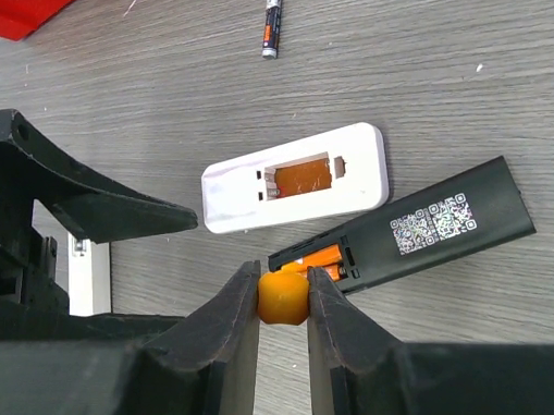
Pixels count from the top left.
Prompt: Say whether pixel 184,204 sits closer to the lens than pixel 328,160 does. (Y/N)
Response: N.

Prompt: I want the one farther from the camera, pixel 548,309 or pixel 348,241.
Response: Pixel 348,241.

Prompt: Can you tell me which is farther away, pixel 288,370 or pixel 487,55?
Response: Pixel 288,370.

